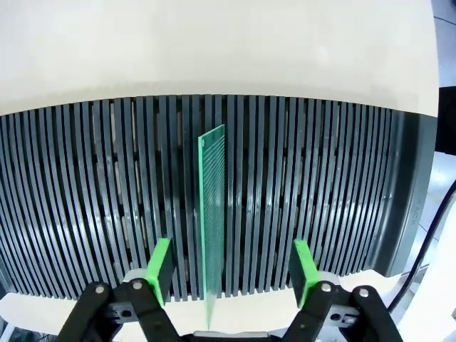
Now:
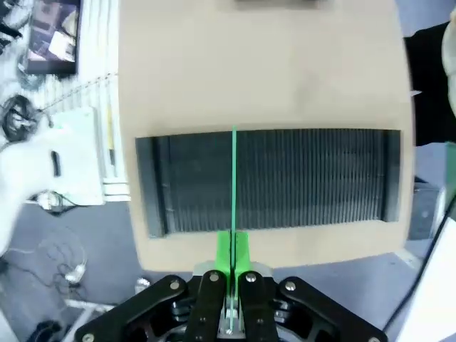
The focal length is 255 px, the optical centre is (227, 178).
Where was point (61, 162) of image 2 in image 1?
out of view
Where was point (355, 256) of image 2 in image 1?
hidden
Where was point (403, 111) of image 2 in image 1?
[427, 84]
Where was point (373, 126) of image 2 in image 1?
[384, 103]
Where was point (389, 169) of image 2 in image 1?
[411, 191]
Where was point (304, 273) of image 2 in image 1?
hidden
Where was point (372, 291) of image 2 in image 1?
hidden
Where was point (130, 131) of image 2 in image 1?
out of view
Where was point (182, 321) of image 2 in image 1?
on the gripper
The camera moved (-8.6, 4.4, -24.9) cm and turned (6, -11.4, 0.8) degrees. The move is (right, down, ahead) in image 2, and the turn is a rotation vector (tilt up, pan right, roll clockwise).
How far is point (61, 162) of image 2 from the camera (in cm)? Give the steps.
In image 1: out of view, so can't triangulate
Depth ~ 57.4 cm
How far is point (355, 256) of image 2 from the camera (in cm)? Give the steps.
In image 1: hidden, so can't triangulate
Depth ~ 48.8 cm
